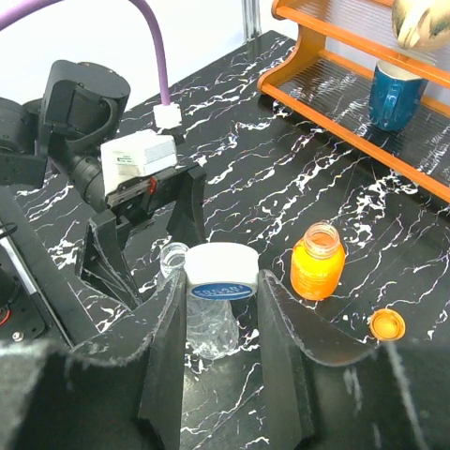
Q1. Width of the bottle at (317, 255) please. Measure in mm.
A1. Approximately 62 millimeters.

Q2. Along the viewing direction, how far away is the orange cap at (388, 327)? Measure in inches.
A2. Approximately 18.1 inches.

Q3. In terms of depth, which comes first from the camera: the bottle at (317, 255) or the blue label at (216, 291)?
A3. The blue label.

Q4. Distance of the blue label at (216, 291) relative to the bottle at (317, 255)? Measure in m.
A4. Approximately 0.294 meters.

